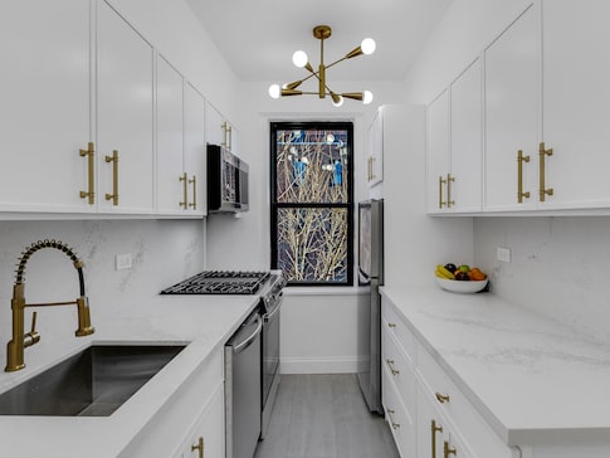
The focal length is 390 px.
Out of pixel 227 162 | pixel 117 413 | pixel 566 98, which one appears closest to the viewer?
pixel 117 413

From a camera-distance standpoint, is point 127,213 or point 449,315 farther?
point 449,315

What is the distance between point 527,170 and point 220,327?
139cm

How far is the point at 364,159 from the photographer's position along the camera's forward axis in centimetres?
373

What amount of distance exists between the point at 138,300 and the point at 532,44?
2214mm

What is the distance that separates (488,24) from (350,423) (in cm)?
259

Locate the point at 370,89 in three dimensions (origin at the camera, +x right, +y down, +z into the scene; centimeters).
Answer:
(63, -134, 370)

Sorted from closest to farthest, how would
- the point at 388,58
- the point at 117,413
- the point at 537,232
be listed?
1. the point at 117,413
2. the point at 537,232
3. the point at 388,58

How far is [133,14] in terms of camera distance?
1705mm

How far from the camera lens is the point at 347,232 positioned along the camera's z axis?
153 inches

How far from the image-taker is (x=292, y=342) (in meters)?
3.71

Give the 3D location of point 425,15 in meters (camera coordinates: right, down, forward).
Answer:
(0.81, -1.43, 2.55)

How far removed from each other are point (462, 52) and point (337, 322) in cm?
250

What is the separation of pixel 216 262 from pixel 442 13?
107 inches

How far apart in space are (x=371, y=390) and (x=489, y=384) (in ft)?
6.17

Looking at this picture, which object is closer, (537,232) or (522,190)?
(522,190)

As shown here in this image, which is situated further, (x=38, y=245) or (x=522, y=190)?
(x=522, y=190)

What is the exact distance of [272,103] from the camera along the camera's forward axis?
3743 mm

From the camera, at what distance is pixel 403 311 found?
6.73 feet

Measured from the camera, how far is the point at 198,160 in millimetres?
2442

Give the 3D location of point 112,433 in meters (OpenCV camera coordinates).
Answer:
(-0.42, 0.45, 0.90)

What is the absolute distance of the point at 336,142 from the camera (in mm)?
3857

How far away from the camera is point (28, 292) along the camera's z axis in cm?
144
